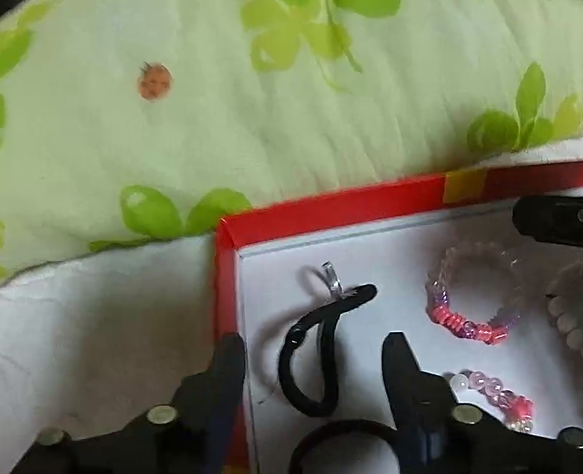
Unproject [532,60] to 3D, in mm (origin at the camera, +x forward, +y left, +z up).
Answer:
(188, -152, 114)

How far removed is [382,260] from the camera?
181 millimetres

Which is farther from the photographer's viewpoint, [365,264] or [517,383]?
[365,264]

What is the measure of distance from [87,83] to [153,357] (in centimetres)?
14.6

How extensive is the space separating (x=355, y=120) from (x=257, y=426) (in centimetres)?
15.5

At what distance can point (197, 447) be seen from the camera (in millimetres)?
72

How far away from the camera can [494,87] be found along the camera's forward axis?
193 mm

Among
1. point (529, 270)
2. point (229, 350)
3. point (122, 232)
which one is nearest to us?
point (229, 350)

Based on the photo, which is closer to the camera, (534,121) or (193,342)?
(193,342)

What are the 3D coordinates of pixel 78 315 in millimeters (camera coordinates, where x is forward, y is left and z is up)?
(190, 122, -44)

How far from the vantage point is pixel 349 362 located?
152 mm

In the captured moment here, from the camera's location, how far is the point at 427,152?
8.02 inches

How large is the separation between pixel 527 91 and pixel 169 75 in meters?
0.212

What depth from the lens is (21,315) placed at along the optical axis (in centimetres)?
19.4

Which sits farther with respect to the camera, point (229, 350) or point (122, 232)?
point (122, 232)

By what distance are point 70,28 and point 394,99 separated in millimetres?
198

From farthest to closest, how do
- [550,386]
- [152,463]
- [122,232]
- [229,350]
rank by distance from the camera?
1. [122,232]
2. [550,386]
3. [229,350]
4. [152,463]

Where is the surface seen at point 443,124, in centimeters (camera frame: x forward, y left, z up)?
(19.8, -8.5, 6.4)

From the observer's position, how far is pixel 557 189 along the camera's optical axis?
0.191m

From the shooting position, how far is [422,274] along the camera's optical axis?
0.569 feet

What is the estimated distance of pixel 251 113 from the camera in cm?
18.5

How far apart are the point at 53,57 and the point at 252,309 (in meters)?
0.184

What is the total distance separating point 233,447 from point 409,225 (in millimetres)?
135
